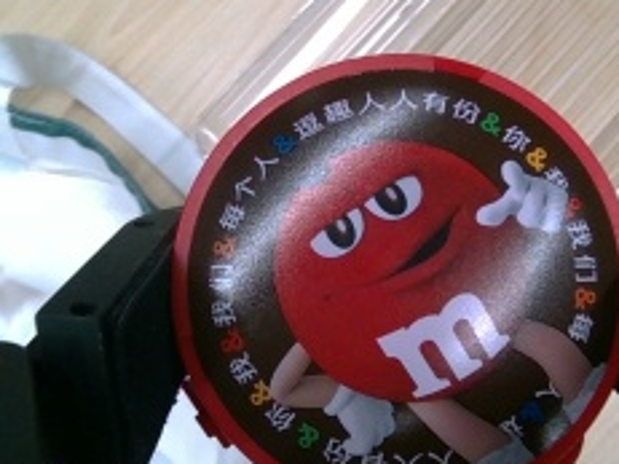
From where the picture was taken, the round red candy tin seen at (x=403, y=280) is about 0.083 meters away.
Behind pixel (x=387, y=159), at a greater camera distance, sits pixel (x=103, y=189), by 0.180 meters.
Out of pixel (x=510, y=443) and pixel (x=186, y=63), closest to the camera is pixel (x=510, y=443).
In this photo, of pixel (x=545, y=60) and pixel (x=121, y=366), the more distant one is pixel (x=545, y=60).
